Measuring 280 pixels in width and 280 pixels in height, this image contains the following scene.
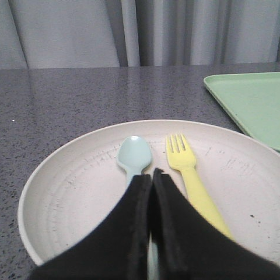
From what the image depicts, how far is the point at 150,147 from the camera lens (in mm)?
294

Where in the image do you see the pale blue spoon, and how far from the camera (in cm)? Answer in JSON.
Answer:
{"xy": [134, 155], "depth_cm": 27.7}

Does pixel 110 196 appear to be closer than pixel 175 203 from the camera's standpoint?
No

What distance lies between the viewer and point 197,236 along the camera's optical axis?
2.88 inches

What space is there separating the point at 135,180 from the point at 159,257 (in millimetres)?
34

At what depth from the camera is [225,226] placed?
0.623ft

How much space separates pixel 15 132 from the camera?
0.347 meters

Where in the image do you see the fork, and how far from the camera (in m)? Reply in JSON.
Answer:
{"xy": [189, 178], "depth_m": 0.241}

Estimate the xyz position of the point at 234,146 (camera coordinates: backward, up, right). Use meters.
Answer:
(-0.270, -0.006, 0.090)

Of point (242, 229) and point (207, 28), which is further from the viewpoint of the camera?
point (207, 28)

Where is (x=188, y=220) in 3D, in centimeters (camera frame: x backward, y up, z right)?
(-8.2, -2.3, 1.4)

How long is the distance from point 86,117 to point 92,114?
12 mm

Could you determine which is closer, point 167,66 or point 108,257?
point 108,257

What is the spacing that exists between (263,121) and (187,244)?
0.316m

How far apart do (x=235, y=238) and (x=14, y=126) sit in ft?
0.951

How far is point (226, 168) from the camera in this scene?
10.25 inches

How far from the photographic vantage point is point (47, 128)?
1.169 ft

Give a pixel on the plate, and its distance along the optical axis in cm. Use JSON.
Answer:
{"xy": [268, 193], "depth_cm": 22.5}

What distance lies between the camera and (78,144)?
267 millimetres

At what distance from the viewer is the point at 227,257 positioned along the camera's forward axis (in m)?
0.063
